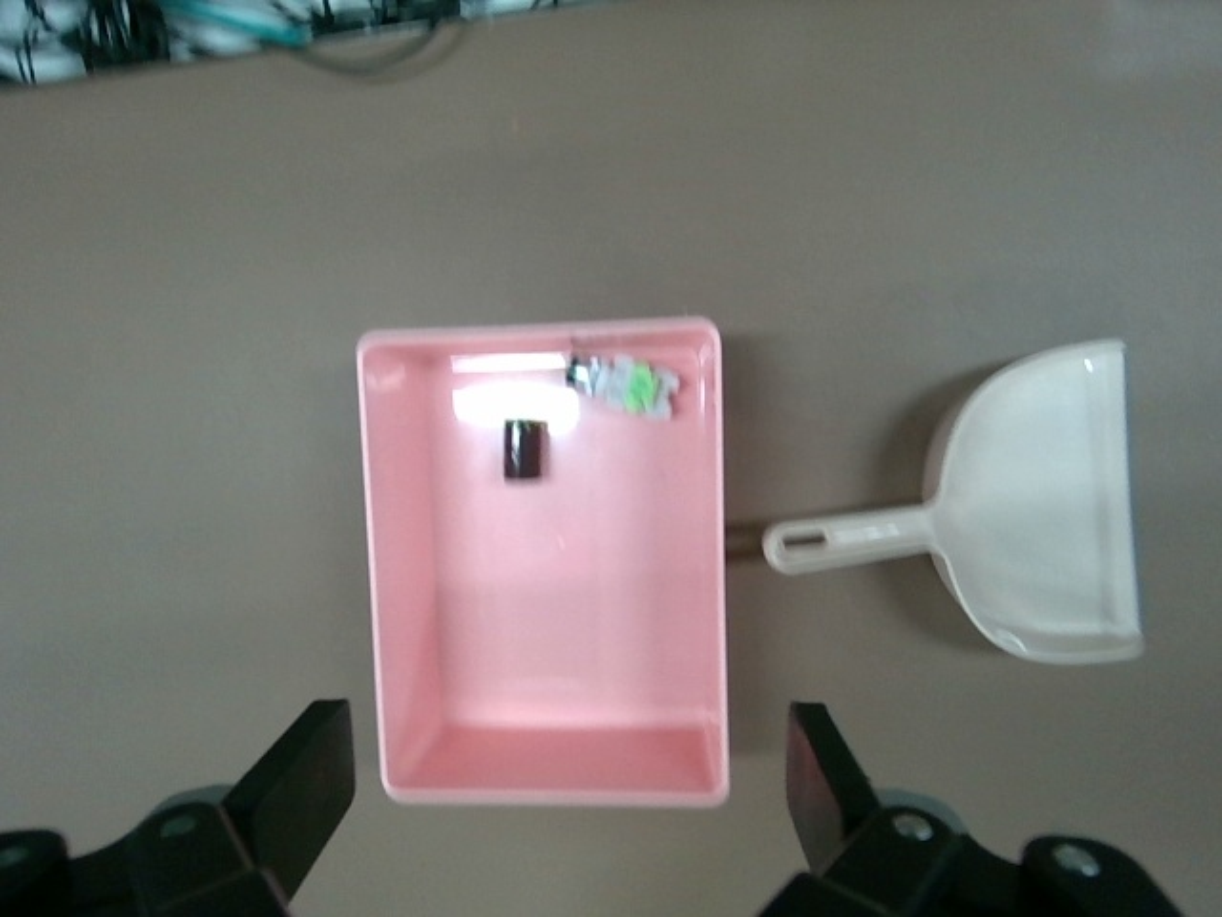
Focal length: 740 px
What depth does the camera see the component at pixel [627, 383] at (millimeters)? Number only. 568
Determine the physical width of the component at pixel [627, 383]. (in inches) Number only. 1.6
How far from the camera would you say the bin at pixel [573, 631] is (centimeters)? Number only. 59.6
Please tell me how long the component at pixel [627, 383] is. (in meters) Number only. 0.085
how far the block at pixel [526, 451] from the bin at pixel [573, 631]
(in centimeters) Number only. 15.0
